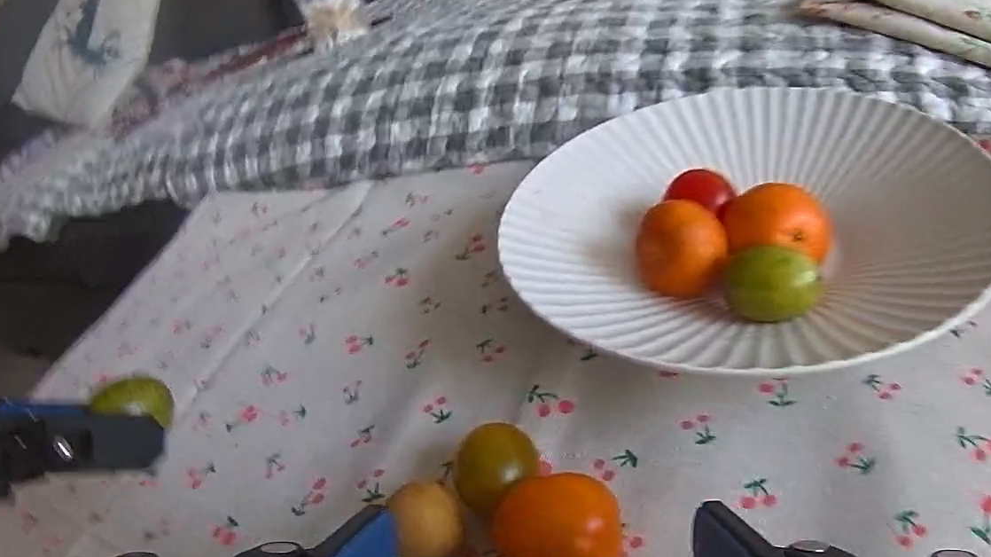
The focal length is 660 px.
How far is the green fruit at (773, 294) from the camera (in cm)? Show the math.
Physical span ≈ 2.7 cm
Opposite edges: (773, 246), (773, 322)
Span in the image = 322 - 246 = 76 px
Depth = focal length · physical span / span in the image = 660 · 2.7 / 76 = 23.4 cm
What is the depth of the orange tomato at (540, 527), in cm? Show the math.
Physical span ≈ 3.7 cm
Opposite edges: (492, 533), (620, 519)
Span in the image = √((620 - 492)² + (533 - 519)²) = 129 px
Depth = focal length · physical span / span in the image = 660 · 3.7 / 129 = 18.9 cm
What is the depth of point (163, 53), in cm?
105.3
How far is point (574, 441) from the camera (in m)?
0.230
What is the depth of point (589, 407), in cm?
24.0
